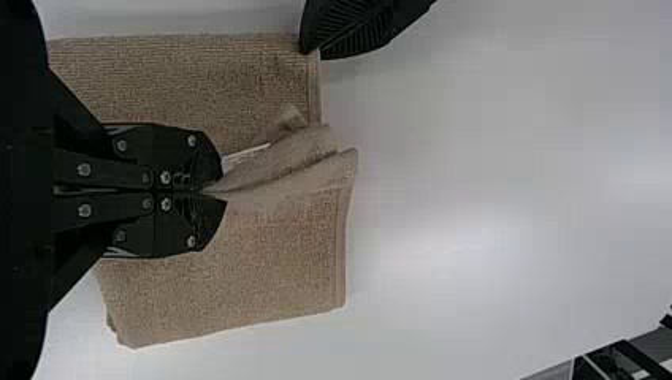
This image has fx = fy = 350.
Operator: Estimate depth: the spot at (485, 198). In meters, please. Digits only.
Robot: 0.338
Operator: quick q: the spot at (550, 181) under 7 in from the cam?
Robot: No
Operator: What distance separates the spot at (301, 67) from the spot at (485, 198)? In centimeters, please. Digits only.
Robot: 22.0
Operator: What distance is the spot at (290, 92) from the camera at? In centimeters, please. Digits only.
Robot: 23.6
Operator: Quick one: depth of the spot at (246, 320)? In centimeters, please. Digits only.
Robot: 26.7
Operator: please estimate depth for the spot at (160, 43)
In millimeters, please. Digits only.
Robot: 209
